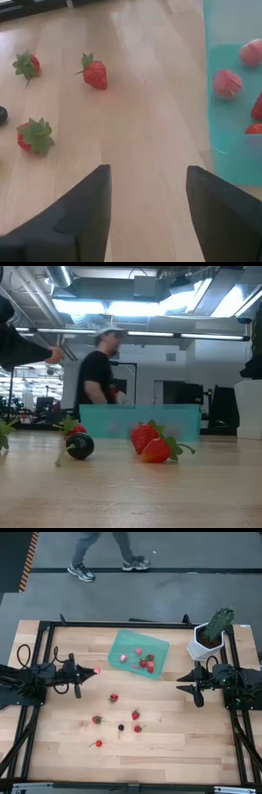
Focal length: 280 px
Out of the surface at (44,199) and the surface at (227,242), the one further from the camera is the surface at (44,199).
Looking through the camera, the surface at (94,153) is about 29.1 cm away.
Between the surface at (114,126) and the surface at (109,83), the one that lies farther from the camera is the surface at (109,83).
